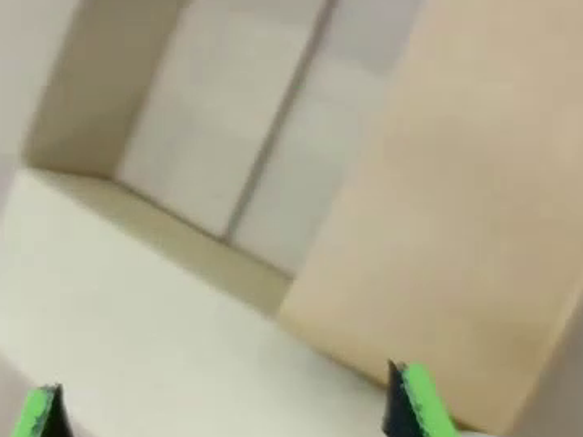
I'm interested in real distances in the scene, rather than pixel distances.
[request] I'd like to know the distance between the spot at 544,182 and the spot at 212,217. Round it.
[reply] That's roughly 0.23m.
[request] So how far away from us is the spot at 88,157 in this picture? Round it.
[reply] Estimated at 0.38m.
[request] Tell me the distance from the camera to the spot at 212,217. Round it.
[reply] About 0.38m from the camera.
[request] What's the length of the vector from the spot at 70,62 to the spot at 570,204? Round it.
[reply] Around 0.28m, point to point.
